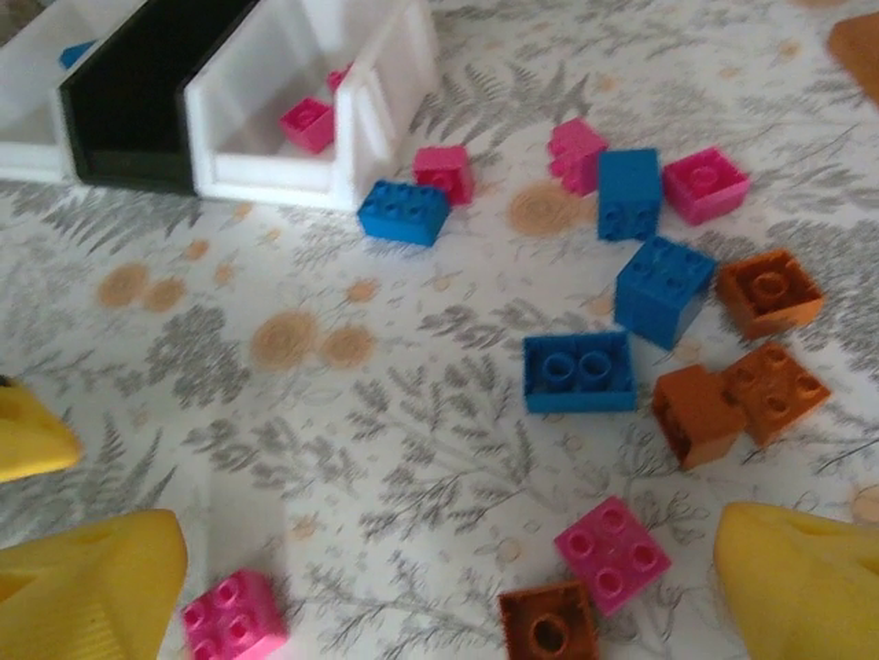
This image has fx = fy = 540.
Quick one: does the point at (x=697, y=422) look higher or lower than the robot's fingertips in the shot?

higher

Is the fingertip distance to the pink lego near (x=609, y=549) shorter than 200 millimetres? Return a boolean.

true

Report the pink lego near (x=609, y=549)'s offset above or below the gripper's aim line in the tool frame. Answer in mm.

down 86 millimetres

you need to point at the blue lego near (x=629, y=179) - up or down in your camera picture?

up

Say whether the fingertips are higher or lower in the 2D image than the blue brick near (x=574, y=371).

lower

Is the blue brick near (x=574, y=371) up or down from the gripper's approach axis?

down

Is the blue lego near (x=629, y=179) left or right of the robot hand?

right

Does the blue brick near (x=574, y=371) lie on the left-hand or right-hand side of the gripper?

right

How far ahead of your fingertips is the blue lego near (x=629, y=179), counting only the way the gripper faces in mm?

216 millimetres

